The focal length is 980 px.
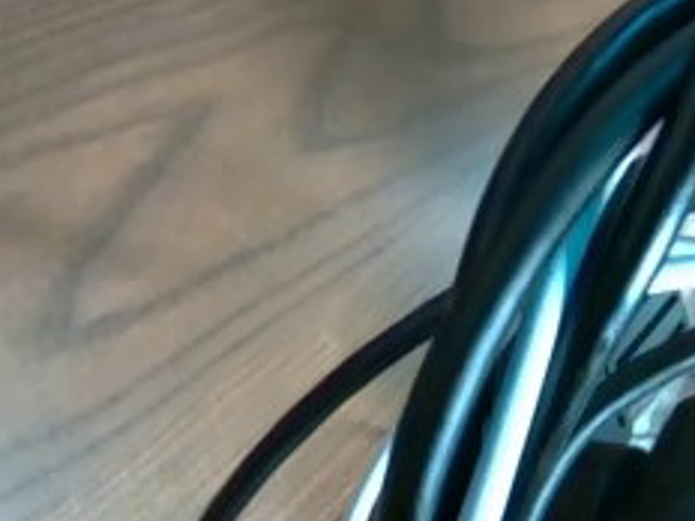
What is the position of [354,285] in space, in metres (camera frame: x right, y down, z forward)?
(0.004, 0.012, 0.443)

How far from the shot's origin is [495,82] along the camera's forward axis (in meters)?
0.51

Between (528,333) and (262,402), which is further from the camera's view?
(262,402)

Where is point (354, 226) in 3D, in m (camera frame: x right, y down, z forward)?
(0.004, -0.016, 0.442)

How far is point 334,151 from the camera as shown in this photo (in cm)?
43.3

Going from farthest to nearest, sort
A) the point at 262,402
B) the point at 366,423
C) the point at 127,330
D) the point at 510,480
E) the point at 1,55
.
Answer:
1. the point at 366,423
2. the point at 262,402
3. the point at 127,330
4. the point at 1,55
5. the point at 510,480

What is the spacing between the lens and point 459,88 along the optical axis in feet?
1.61

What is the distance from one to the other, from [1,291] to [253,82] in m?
0.13

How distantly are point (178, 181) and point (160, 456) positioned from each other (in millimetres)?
104

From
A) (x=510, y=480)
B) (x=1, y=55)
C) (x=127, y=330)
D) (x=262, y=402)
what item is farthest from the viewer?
(x=262, y=402)

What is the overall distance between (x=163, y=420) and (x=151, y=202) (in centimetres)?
8.2

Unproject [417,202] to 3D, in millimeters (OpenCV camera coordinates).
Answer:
(35, -28, 470)

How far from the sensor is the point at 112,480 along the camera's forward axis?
14.21 inches

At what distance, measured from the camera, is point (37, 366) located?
0.34 metres

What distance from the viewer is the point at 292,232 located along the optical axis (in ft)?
1.37

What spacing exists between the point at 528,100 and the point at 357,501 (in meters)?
0.24

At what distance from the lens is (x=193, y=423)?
1.259 feet

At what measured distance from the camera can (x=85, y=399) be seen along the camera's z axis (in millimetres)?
353

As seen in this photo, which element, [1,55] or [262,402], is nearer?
[1,55]

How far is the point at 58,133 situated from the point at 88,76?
0.02m

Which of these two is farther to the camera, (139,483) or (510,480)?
(139,483)

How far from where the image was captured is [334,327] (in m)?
0.43

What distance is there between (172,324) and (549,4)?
299 millimetres
